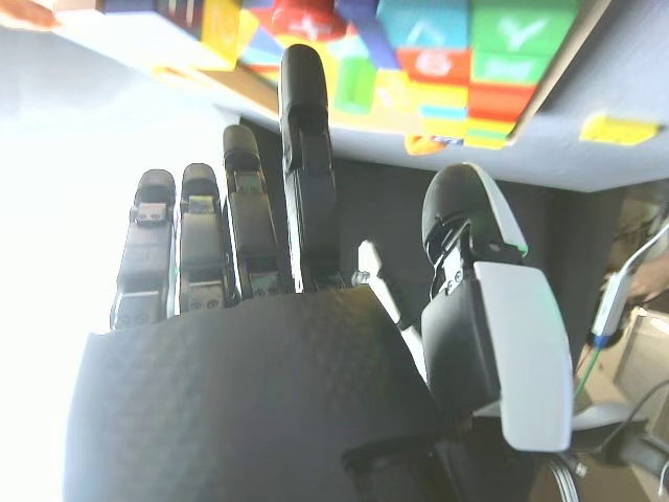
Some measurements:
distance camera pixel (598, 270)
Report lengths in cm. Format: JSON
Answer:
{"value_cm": 92.1}
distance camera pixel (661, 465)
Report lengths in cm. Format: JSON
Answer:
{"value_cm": 41.5}
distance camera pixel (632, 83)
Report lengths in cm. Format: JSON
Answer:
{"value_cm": 18.3}
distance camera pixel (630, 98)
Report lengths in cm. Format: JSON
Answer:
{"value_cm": 20.4}
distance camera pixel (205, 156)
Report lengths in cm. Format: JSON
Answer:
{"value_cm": 47.1}
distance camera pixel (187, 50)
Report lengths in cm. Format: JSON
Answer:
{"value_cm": 16.7}
